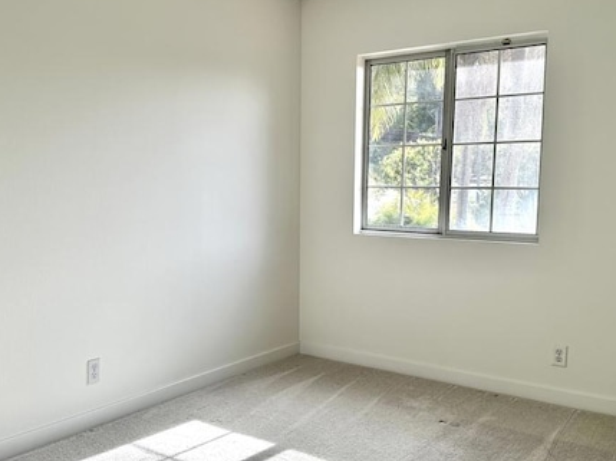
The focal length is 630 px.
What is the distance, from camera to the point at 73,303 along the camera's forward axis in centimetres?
302

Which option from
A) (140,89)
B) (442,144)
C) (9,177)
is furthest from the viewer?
(442,144)

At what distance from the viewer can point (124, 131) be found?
3223 mm

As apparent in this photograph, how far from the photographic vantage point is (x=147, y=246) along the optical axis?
3389mm

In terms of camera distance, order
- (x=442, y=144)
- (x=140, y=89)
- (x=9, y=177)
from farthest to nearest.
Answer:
(x=442, y=144) → (x=140, y=89) → (x=9, y=177)

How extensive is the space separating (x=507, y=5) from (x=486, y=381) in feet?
7.26

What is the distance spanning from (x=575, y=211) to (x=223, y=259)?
6.72ft

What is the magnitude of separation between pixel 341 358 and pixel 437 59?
6.86 feet

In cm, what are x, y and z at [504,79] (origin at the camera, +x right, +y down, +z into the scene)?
(115, -89, 379)

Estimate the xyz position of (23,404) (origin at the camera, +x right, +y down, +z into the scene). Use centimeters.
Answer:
(-131, 80, 282)

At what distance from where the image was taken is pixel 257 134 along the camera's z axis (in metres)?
4.13

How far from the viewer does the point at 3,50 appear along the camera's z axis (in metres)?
2.67

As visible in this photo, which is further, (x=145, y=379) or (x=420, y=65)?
(x=420, y=65)

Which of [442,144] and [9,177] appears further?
[442,144]

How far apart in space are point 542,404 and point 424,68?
2.16 meters

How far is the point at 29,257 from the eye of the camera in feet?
9.21

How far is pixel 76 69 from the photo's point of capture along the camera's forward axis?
9.77ft

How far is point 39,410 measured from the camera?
9.47ft

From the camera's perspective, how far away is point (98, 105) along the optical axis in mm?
3083

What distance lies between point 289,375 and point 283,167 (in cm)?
141

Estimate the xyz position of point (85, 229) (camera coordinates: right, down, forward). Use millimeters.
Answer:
(-1094, -7, 3049)

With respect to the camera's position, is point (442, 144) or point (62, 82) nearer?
point (62, 82)

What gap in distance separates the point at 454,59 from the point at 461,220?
3.24 ft
